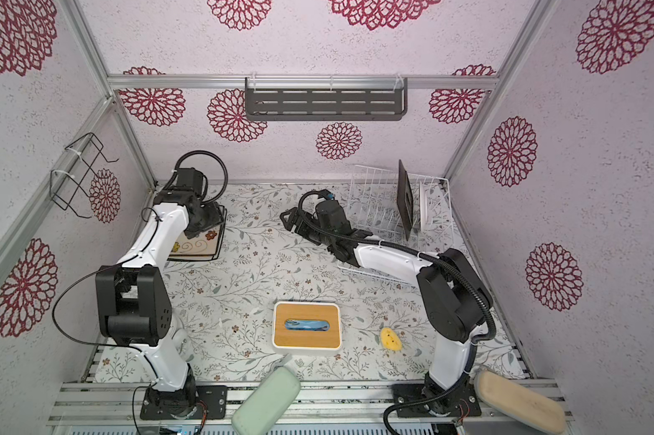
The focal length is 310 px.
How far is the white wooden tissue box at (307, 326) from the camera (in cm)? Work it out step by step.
Physical size: about 12.6 cm
Endpoints: (307, 301), (307, 351)
Size in pixels = 351 - 301 = 50 px
Distance = focal length * physical size / size in pixels = 310 * 12.6 / 50 = 78.1 cm
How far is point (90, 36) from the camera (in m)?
0.836
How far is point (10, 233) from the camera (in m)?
0.620
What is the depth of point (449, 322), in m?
0.504
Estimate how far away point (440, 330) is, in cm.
53.5
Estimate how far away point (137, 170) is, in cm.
117.9
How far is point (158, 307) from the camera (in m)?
0.480
